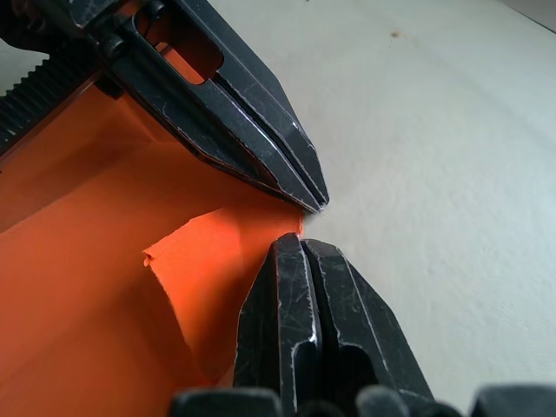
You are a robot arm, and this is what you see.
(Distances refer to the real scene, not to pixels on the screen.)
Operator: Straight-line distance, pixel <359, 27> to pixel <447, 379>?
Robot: Approximately 137 millimetres.
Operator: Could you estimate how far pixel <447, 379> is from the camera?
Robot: Its depth is about 82 millimetres.
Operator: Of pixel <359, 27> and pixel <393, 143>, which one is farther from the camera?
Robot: Pixel <359, 27>.
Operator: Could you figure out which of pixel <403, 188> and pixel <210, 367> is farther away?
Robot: Pixel <403, 188>.
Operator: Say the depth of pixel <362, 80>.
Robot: 133 millimetres from the camera.
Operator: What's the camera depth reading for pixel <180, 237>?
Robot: I'd estimate 97 millimetres.
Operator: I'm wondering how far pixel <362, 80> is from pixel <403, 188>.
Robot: It's about 50 millimetres.
